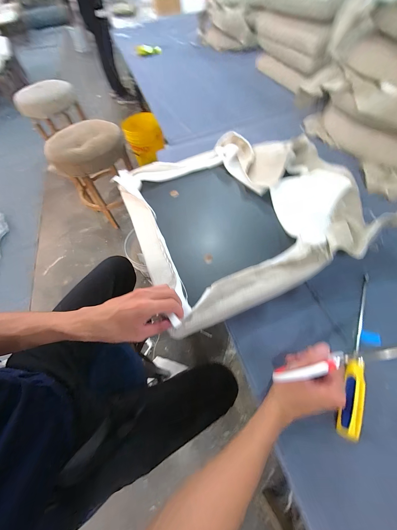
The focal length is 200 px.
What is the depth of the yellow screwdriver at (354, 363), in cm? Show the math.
Edge pixels: (367, 274), (344, 439)
Physical span across the view ≈ 29.4 cm
Span in the image = √((367 - 344)² + (439 - 274)²) = 167 px
Depth = focal length × physical span / span in the image = 200 × 29.4 / 167 = 35.2 cm
